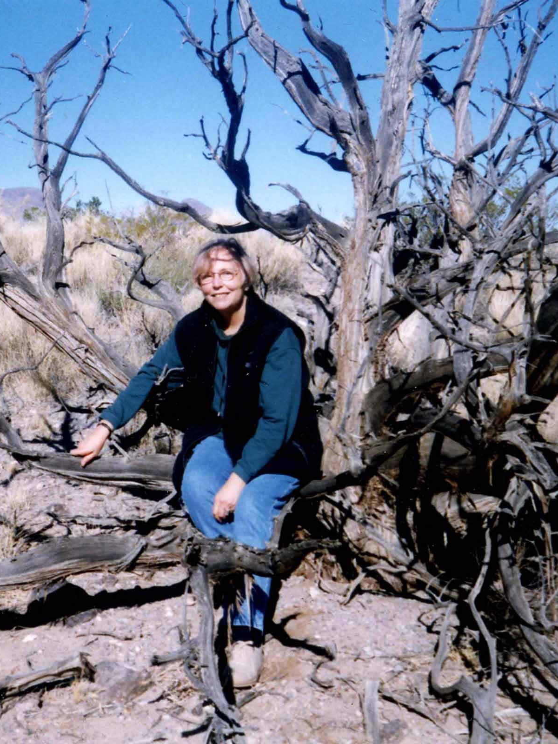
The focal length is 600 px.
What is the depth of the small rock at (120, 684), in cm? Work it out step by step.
Endpoints: (95, 681), (152, 681)
Actual span ≈ 25.1 cm
Span in pixels = 152 - 95 = 57 px
Depth = focal length · actual span / span in pixels = 600 · 25.1 / 57 = 264.2 cm
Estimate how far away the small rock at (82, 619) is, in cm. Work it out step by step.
Endpoints: (62, 623), (98, 611)
Actual span ≈ 19.7 cm
Span in pixels = √((98 - 62)² + (623 - 611)²) = 38 px
Depth = focal length · actual span / span in pixels = 600 · 19.7 / 38 = 311.1 cm
